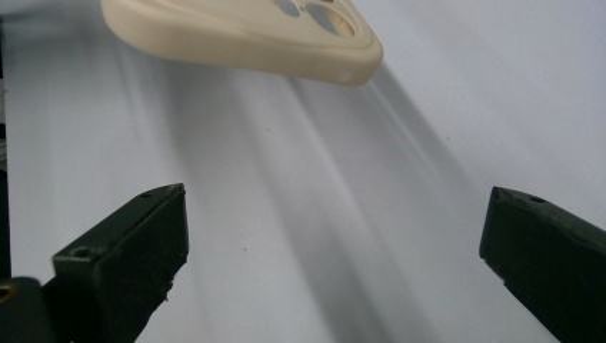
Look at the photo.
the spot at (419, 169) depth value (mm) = 169
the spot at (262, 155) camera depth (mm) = 189
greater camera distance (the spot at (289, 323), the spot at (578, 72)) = spot at (578, 72)
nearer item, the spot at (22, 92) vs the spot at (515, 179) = spot at (515, 179)
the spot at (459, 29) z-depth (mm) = 201
